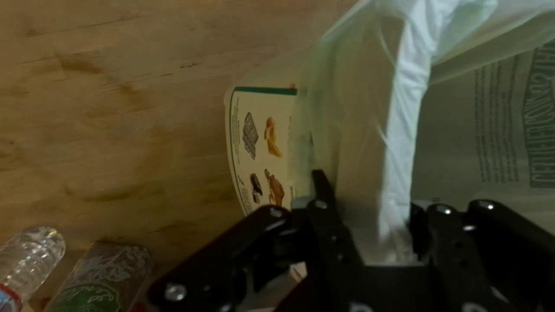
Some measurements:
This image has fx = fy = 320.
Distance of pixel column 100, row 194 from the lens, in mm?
411 millimeters
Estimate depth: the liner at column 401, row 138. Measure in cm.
11.5 centimeters
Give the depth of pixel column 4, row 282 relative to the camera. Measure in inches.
13.8 inches
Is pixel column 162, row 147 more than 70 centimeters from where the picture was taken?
nope
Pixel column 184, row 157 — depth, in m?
0.394 meters
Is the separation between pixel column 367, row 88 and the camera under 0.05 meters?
nope
